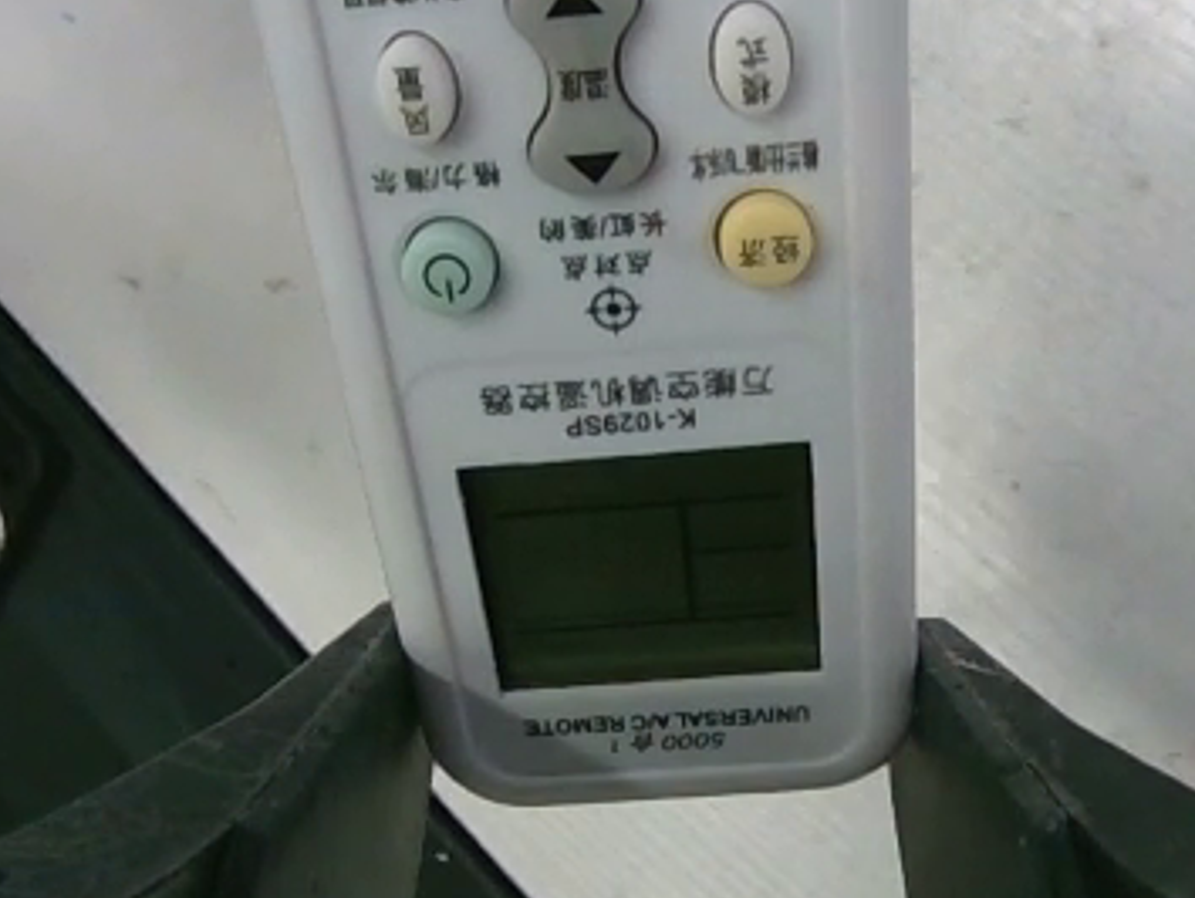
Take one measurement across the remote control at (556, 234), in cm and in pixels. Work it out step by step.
Physical size ~ 4.7 cm
Edges: (313, 238), (907, 229)
Size in pixels = sqrt((907 - 313)**2 + (238 - 229)**2) = 594 px
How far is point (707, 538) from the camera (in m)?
0.116
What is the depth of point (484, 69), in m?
0.098
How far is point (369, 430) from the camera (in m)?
0.113
